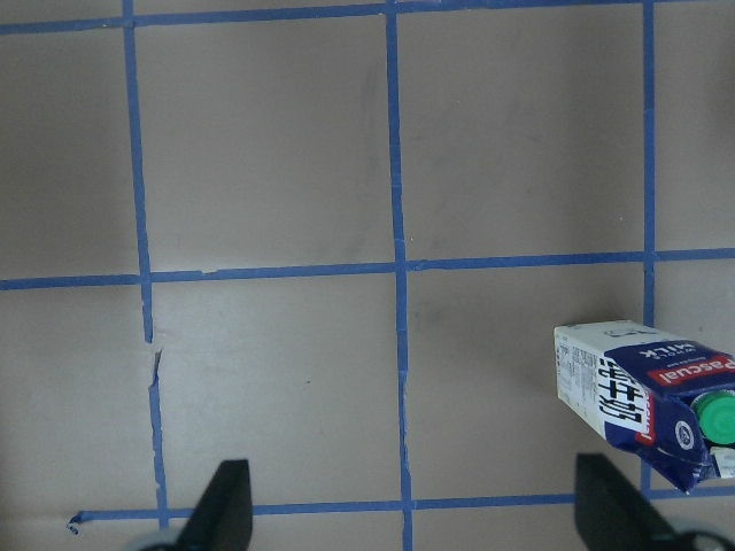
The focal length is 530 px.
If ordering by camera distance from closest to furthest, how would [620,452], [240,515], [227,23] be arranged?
[240,515]
[227,23]
[620,452]

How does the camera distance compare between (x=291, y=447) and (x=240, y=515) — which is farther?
(x=291, y=447)

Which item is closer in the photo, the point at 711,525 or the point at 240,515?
the point at 240,515

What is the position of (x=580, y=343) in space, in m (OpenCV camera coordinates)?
(0.178, 0.058, 0.452)

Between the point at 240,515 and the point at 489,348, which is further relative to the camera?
the point at 489,348

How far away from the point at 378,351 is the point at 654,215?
29.1cm

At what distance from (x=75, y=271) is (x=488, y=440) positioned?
431mm

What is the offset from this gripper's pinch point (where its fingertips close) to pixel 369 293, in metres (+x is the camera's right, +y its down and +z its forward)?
(-0.012, -0.041, 0.351)

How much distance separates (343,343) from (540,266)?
7.93 inches

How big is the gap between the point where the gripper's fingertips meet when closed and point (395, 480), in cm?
39.5

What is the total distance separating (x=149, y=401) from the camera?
52.1 centimetres

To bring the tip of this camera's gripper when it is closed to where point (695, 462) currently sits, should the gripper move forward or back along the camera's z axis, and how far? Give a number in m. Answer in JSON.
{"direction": "forward", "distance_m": 0.165}

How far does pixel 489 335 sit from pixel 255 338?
226 mm

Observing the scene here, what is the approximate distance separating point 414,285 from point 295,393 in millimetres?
156

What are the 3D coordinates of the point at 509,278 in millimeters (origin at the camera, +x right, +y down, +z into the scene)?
(133, 3, 509)

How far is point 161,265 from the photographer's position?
0.51 metres

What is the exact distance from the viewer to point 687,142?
49.7 cm

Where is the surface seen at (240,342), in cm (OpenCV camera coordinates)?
(-12.5, 6.5, 51.6)

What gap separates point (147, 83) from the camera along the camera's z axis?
1.621ft

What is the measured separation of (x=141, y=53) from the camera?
492 millimetres

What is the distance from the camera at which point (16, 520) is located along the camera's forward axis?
533mm

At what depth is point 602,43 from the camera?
0.49m

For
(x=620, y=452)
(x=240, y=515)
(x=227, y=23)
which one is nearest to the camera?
(x=240, y=515)

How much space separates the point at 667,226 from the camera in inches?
19.86

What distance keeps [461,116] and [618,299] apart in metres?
0.23

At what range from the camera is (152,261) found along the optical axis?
1.670 feet

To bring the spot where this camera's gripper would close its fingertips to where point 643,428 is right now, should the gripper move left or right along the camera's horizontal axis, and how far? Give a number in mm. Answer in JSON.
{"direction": "right", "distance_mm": 182}
